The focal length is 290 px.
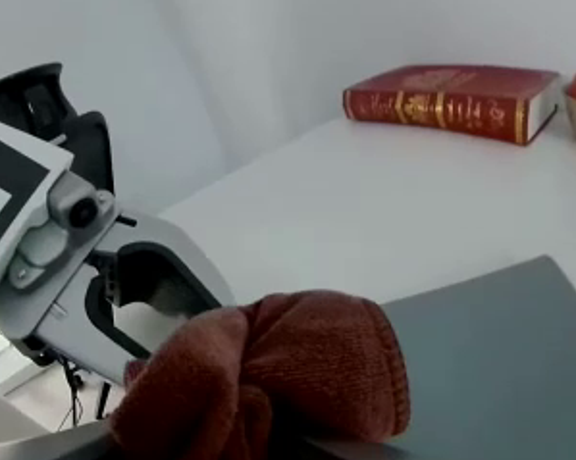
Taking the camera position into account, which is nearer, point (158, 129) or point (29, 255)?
point (29, 255)

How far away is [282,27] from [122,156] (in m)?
0.90

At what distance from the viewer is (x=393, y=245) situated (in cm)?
22.2

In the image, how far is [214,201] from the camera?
1.263ft

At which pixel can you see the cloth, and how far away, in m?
[262, 366], 0.093 m

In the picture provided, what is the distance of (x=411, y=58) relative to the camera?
20.44 inches

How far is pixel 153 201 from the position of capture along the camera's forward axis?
52.36 inches

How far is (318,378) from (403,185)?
23.8 centimetres

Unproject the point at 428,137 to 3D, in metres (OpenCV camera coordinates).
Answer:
(0.178, -0.117, 0.368)

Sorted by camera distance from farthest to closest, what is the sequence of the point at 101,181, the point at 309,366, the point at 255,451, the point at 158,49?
the point at 158,49
the point at 101,181
the point at 309,366
the point at 255,451

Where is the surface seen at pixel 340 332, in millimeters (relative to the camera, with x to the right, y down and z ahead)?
(20, 36, 103)

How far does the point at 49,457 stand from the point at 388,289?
190mm

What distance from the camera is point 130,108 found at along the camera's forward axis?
45.24 inches

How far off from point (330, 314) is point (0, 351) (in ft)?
8.47

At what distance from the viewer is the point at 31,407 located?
102.6cm

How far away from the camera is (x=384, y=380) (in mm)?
101

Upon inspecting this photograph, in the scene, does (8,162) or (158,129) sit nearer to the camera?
(8,162)

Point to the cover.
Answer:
(534,374)

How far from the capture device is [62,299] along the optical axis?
0.12 metres
